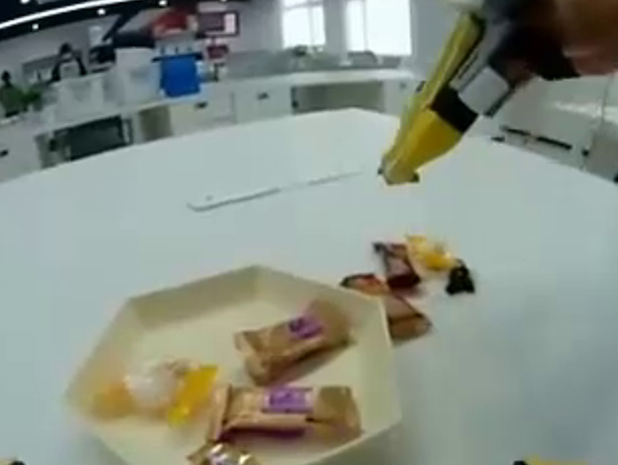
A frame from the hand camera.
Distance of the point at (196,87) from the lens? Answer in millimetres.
2504 mm
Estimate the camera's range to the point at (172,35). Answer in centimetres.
542.1 cm
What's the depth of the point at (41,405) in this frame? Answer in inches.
9.6 in
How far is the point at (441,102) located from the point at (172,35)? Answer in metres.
6.152 m
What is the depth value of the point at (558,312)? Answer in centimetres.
34.1 cm
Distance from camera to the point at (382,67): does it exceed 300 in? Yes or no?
No
